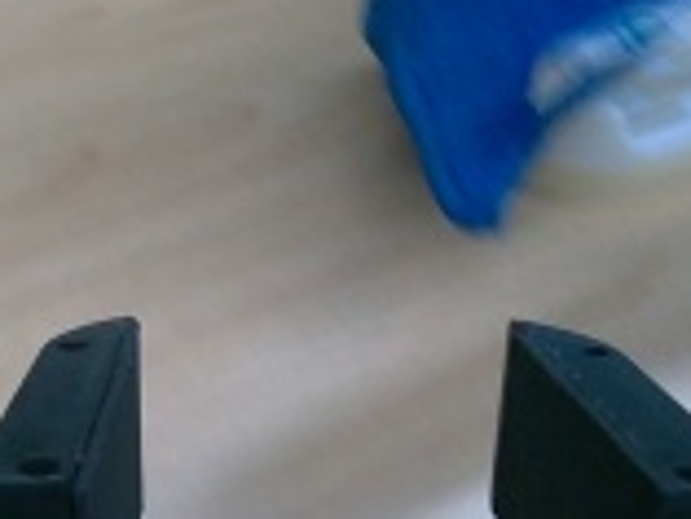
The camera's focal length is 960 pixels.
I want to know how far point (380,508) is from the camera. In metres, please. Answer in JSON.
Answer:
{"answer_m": 0.171}
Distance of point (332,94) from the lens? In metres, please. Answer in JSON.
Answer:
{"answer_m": 0.258}
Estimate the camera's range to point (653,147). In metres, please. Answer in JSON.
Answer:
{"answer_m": 0.227}
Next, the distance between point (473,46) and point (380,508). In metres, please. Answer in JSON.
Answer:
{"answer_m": 0.090}
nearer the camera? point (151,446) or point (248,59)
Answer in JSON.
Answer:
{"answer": "point (151,446)"}
